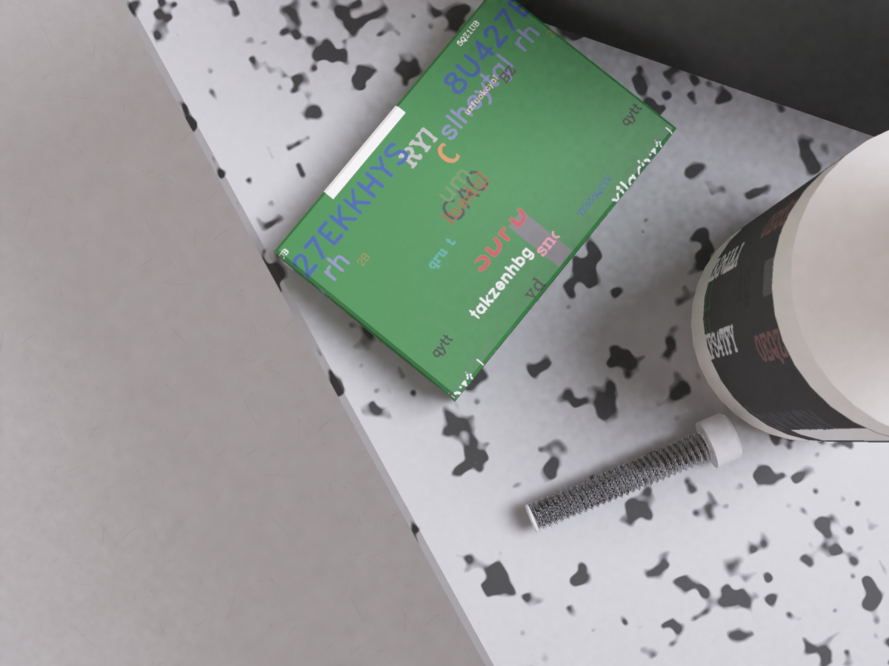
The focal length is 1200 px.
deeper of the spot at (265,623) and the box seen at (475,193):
spot at (265,623)
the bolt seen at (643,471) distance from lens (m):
0.30
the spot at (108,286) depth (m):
1.06
